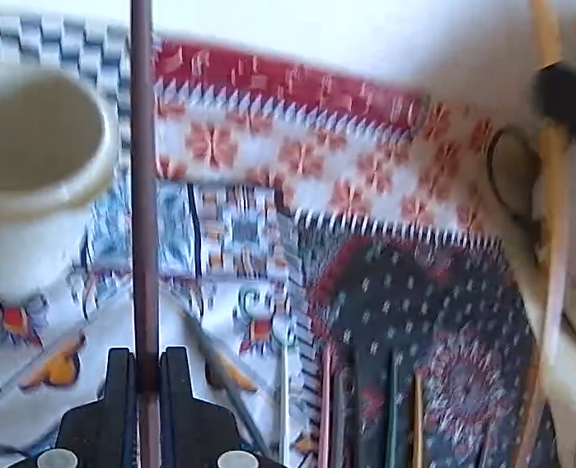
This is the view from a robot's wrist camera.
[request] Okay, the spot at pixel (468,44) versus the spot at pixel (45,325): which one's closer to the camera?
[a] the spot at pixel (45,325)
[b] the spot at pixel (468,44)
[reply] a
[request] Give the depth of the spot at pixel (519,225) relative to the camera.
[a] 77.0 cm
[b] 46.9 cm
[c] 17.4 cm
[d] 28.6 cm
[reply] b
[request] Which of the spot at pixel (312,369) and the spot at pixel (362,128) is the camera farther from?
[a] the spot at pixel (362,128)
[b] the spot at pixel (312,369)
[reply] a
